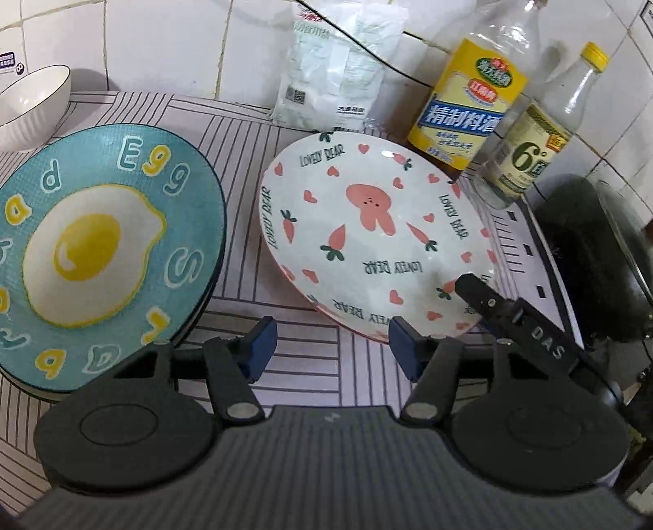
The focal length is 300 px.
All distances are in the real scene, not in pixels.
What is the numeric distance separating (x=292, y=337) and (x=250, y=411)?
4.96 inches

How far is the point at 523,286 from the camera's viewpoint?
282 millimetres

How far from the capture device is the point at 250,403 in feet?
0.21

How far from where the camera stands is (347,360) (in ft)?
0.61

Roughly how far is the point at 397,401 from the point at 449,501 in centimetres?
15.8

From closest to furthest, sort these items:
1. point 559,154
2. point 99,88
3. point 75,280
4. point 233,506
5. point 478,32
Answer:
point 233,506 < point 75,280 < point 478,32 < point 99,88 < point 559,154

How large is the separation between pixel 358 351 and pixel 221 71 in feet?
1.01

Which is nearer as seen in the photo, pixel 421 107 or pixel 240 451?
pixel 240 451

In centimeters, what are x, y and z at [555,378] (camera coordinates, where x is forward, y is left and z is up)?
(6.1, -6.1, -3.4)

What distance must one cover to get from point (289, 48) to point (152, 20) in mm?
159

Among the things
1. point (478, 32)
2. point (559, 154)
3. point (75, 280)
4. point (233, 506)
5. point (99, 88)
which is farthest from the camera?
point (559, 154)

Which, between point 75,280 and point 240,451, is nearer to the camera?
point 240,451

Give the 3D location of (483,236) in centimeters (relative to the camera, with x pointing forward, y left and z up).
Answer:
(24.9, -13.8, 1.5)

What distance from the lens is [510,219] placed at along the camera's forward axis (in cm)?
34.6

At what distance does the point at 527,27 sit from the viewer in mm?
178

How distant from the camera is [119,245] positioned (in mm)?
163

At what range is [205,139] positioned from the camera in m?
0.26

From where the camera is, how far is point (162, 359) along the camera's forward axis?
77 millimetres

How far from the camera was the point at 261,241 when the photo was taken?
21.6 centimetres

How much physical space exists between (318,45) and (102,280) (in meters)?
0.25

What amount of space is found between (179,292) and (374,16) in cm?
27.2

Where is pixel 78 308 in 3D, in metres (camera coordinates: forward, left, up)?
(0.133, 0.148, -0.033)
